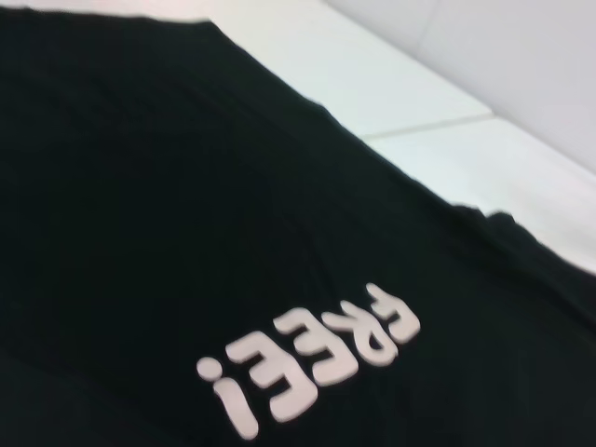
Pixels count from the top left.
What's the distance to the spot at pixel (x=359, y=26) from the camera position? Give it in cm. Roughly is fine. Say it as you would aloud.
One hundred one centimetres.
From the camera, how far is the spot at pixel (x=253, y=363)? Give it in cm. Roughly is fine. Say it as you would aloud.
Thirty-two centimetres.
Which one is less deep in the scene, the spot at pixel (x=439, y=182) or the spot at pixel (x=548, y=378)?
The spot at pixel (x=548, y=378).
